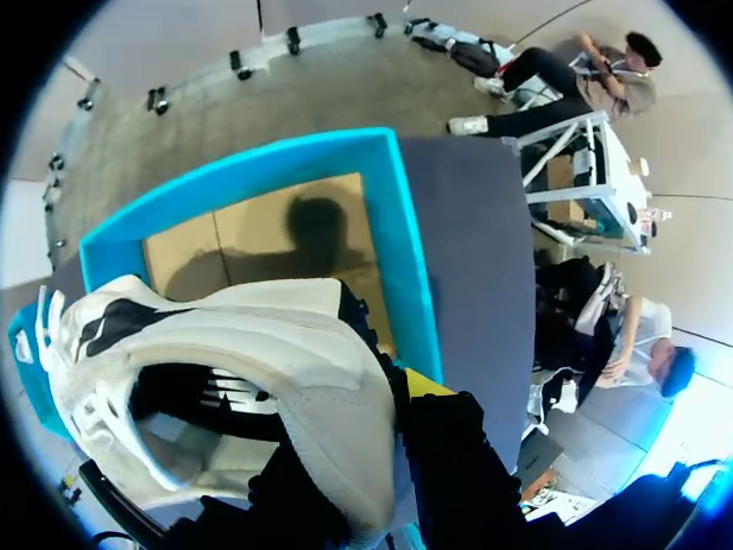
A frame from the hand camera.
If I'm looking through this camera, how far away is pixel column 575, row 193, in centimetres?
approx. 70.1cm

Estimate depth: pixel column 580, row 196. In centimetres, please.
approx. 68.6cm

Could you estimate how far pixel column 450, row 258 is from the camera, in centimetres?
approx. 38.2cm

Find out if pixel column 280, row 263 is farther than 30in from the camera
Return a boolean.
false

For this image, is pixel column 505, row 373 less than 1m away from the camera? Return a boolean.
true

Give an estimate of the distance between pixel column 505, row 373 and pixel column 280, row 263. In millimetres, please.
approx. 484mm

